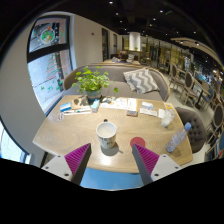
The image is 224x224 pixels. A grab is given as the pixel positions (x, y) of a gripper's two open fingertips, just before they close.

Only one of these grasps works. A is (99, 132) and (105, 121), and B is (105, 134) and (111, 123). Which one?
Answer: B

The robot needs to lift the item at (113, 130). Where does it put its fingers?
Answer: [[97, 138], [116, 136]]

